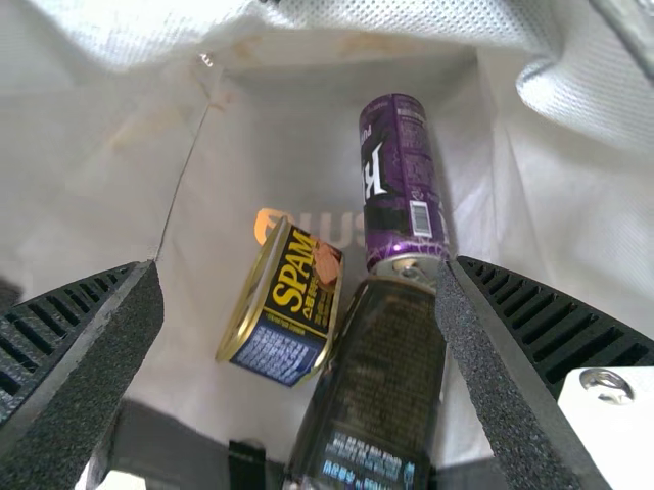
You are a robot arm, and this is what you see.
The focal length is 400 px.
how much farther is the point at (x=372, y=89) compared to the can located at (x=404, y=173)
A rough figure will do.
by 12 cm
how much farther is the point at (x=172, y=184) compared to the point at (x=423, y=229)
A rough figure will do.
by 9 cm
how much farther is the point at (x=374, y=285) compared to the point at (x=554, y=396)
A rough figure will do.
by 17 cm
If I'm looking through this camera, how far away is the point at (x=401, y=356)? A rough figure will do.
Around 21 cm.
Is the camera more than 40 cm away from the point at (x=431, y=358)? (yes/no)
no
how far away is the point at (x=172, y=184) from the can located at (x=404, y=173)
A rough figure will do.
The distance is about 19 cm.
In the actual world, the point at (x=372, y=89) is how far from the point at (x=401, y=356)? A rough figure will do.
Looks like 29 cm.
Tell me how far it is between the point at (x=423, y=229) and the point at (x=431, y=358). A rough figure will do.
I'd say 8 cm.
